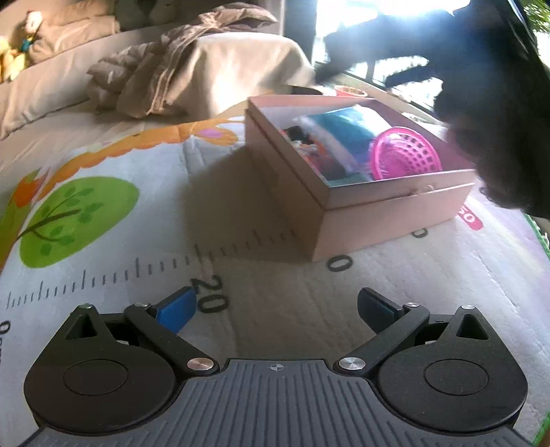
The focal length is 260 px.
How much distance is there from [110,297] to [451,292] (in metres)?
0.270

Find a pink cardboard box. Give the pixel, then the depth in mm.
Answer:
(371,220), 180 mm

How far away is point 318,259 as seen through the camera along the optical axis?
0.192 metres

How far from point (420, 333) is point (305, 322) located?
0.088 m

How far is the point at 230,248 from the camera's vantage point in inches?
7.78

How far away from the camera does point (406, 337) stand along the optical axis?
0.070 metres

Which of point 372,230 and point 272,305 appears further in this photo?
point 372,230

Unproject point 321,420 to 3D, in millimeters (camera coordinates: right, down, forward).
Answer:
(10, 40, 41)

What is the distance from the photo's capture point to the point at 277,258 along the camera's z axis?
0.194 meters

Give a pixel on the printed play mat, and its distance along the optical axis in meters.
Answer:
[138,241], 0.194 meters

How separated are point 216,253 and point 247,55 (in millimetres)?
516

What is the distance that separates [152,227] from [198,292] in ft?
0.266

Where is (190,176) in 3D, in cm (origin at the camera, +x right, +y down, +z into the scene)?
(-9.1, -5.5, 26.3)

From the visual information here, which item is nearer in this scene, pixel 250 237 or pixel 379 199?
pixel 379 199

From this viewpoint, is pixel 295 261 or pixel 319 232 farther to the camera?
pixel 295 261

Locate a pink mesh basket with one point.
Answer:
(402,155)

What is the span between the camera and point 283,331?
0.499ft

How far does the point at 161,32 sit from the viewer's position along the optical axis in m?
0.798

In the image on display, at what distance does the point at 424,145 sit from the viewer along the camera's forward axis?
196 mm

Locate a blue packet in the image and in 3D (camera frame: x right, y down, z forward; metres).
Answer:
[344, 131], at (0.062, -0.086, 0.213)

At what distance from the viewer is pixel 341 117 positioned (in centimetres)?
22.4
